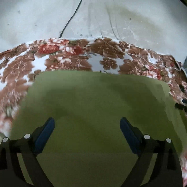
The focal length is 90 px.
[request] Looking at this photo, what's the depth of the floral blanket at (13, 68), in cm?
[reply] approx. 29.5 centimeters
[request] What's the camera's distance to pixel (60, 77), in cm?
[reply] approx. 24.0 centimeters
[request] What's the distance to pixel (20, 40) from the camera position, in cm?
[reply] approx. 39.4 centimeters
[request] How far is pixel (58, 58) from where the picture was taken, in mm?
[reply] approx. 369 millimeters
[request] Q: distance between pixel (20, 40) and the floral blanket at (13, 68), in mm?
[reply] approx. 322 millimeters
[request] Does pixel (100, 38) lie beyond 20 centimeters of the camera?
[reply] yes
